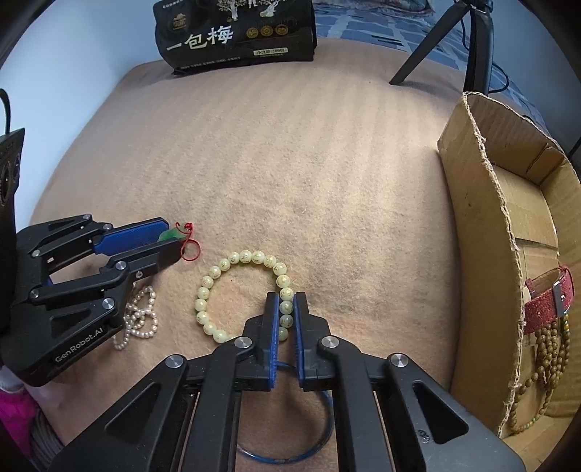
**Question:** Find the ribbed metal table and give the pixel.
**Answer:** can't see any ribbed metal table

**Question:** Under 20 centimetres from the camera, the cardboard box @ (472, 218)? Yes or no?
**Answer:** yes

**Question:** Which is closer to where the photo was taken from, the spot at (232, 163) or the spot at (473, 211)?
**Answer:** the spot at (473, 211)

